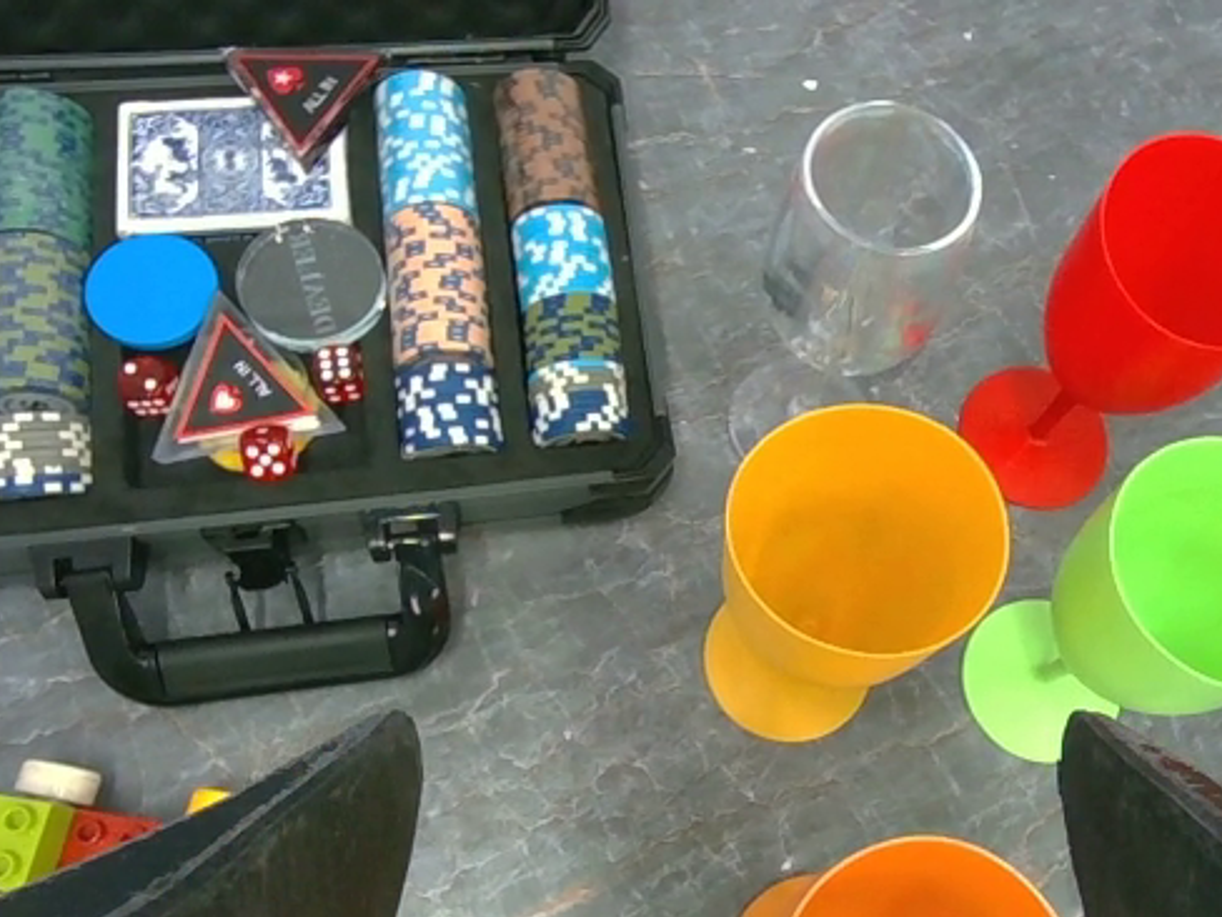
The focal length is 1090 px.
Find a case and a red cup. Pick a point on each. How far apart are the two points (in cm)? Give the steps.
Case: pixel (371, 502), depth ≈ 42.1 cm
Red cup: pixel (1190, 264), depth ≈ 41.8 cm
Gap in the image plane ≈ 33.1 cm
Depth gap = 42.1 - 41.8 = 0.3 cm
Straight-line distance = sqrt(gap in the image plane^2 + depth gap^2) = sqrt(33.1^2 + 0.3^2) = 33.1 cm
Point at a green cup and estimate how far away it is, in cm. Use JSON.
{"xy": [1198, 620], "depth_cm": 40.5}
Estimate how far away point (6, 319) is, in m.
0.405
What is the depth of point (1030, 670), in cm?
48.7
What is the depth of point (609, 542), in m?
0.483
